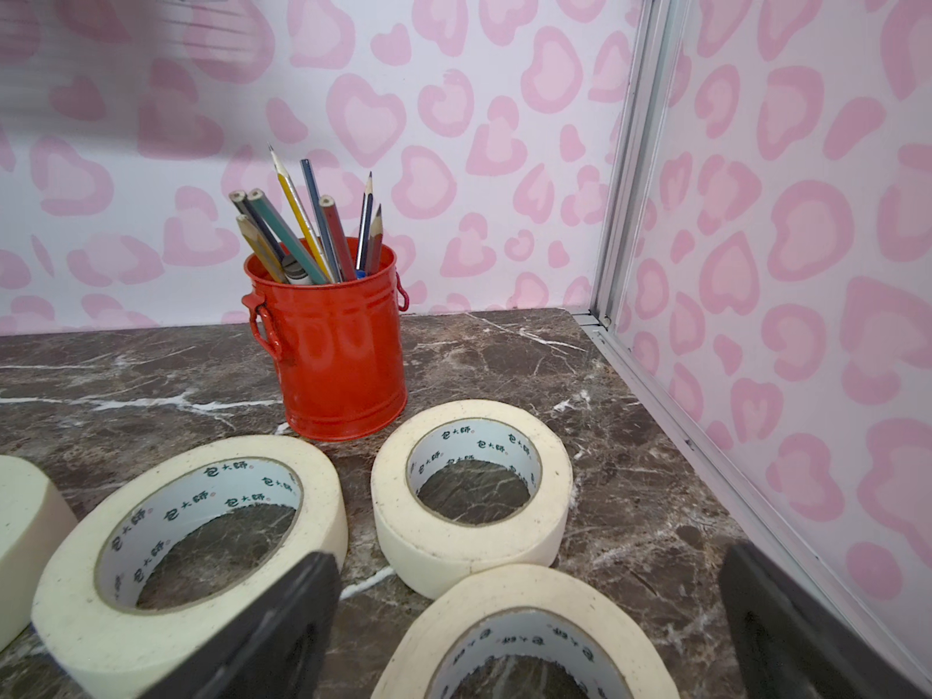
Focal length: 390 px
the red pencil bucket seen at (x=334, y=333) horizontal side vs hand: left
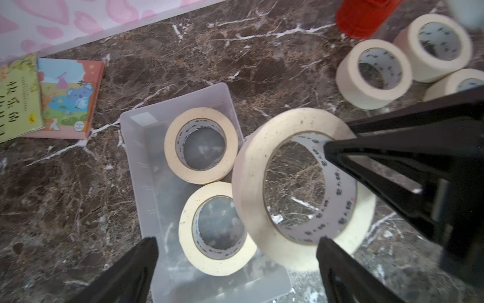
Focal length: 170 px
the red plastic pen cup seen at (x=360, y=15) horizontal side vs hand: right
